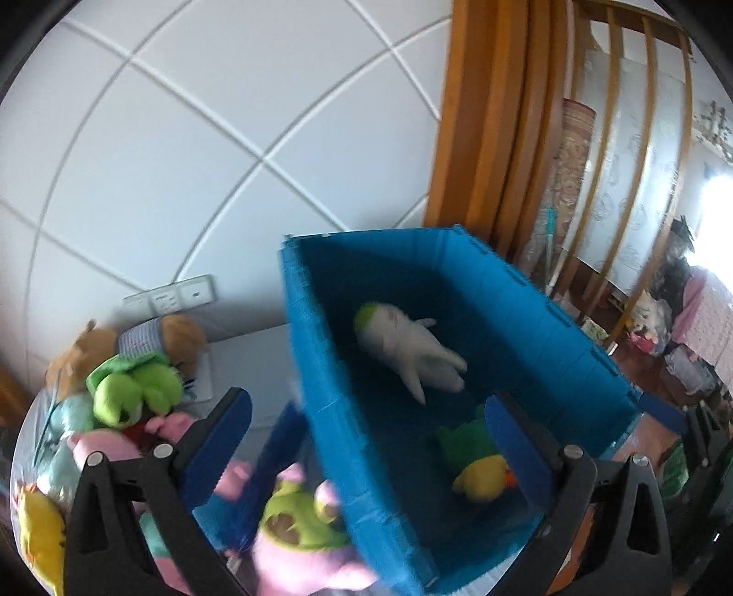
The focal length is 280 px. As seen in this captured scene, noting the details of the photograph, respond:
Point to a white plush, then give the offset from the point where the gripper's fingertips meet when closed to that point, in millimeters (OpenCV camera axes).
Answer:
(410,346), offset (85, 35, 390)

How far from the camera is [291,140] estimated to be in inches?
20.59

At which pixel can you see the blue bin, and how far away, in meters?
(550, 317), 0.403 meters

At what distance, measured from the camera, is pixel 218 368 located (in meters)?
0.605

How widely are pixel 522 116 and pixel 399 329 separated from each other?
0.715m

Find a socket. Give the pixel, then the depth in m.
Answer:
(183, 293), 0.591 m

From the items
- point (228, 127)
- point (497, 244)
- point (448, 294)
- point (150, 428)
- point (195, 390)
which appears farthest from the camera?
point (497, 244)

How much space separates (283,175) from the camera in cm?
56.6

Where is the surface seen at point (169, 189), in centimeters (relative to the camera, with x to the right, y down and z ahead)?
(-41.5, -25.4, 44.9)

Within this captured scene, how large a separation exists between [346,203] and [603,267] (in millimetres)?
1220

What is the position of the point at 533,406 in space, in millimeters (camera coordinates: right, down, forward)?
(314, 181, 435)

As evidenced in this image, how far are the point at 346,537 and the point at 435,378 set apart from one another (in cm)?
35.3

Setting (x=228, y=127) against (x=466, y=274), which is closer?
(x=228, y=127)

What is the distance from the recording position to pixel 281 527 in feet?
0.902

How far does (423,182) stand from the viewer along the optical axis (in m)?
0.748

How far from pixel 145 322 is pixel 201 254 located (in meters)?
0.218

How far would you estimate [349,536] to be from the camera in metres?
0.280

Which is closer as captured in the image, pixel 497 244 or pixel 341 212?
pixel 341 212

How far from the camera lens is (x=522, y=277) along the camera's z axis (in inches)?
18.07

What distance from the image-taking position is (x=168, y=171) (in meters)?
0.426
